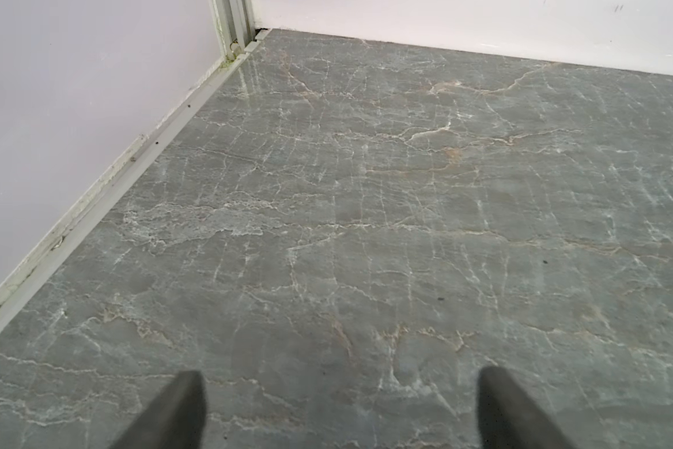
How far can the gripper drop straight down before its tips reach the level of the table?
around 9.5 centimeters
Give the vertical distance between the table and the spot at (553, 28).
around 1.8 centimeters
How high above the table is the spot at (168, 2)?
around 6.0 centimeters
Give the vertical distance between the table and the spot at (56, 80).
around 6.2 centimeters
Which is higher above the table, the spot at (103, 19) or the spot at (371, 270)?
the spot at (103, 19)
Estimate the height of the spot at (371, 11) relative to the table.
around 2.0 centimeters
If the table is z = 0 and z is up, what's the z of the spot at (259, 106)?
around 0.0 centimeters
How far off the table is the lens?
around 19.7 centimeters
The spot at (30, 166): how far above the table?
around 2.9 centimeters
